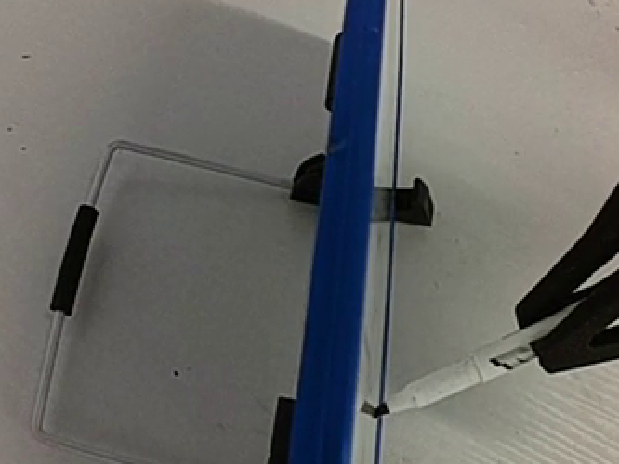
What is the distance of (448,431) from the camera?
0.283 meters

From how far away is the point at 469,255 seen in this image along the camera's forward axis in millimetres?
333

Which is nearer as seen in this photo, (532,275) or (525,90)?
(532,275)

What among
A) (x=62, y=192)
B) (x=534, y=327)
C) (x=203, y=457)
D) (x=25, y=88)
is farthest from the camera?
(x=25, y=88)

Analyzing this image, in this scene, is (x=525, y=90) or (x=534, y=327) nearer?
(x=534, y=327)

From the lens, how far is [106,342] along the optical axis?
28.9 centimetres

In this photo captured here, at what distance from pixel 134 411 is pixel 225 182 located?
5.18 inches

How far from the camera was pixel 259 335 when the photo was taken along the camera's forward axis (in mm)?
301

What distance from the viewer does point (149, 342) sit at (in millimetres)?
292

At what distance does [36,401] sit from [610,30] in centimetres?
48.1

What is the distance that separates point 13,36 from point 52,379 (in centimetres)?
23.6

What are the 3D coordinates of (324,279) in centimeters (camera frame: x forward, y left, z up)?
(6.6, -0.2, -0.5)

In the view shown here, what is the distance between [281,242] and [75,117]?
0.144m

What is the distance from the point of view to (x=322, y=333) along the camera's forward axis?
6.3 centimetres

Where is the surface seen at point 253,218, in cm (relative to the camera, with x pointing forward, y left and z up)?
(33.2, 2.9, 0.7)

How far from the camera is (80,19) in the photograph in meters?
0.390

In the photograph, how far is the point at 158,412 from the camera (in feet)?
0.904

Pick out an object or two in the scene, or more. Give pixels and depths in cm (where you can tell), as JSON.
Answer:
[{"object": "wire stand", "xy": [77, 260]}, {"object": "edge-on board", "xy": [341, 238], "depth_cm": 6.8}]
